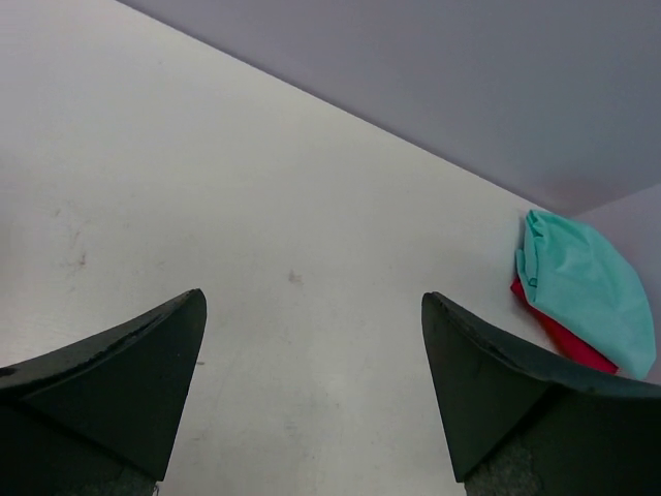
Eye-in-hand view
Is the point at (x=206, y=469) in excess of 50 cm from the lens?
no
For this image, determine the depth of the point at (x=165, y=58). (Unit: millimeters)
424 mm
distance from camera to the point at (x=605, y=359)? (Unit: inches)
25.0 in
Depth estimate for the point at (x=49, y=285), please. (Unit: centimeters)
30.1 cm
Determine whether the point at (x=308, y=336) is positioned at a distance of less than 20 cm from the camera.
no
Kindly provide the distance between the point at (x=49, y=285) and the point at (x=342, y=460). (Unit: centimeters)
29.7 cm
